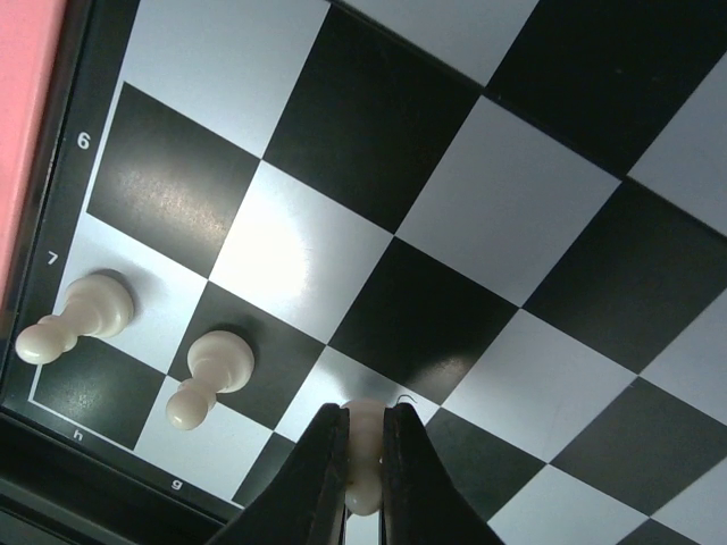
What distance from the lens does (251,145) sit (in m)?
0.09

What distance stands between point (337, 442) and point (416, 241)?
0.04 meters

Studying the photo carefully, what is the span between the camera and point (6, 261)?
0.361ft

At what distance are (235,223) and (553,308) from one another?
0.07m

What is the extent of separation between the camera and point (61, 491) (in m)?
0.17

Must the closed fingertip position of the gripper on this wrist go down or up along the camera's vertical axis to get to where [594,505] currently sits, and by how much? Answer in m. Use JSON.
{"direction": "down", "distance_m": 0.027}

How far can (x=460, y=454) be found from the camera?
0.11 m

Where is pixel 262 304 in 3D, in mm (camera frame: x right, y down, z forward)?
(-24, 8, 104)

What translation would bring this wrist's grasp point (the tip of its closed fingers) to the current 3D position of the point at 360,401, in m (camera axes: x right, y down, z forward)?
(-0.002, -0.005, 0.004)

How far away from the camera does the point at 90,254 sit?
105 millimetres

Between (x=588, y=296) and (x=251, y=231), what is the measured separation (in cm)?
7.4

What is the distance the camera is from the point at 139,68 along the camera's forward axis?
88mm

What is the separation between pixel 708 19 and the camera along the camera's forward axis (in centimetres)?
7.3

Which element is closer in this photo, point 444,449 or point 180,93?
point 180,93

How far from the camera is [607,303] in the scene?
0.306ft

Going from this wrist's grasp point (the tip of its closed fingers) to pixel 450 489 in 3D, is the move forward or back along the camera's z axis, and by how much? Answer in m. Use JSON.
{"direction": "back", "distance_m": 0.036}

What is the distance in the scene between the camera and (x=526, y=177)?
8.6 cm

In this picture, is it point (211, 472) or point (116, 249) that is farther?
point (211, 472)

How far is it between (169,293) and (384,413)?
58 millimetres

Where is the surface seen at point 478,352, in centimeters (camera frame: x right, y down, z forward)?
(2.6, 1.8, 10.1)

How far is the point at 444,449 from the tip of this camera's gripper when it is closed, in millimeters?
29

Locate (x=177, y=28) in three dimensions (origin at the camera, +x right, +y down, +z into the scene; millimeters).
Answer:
(-36, -47, 84)

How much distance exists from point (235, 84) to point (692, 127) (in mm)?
85

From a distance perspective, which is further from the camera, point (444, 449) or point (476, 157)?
point (444, 449)

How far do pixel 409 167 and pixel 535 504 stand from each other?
0.09 m
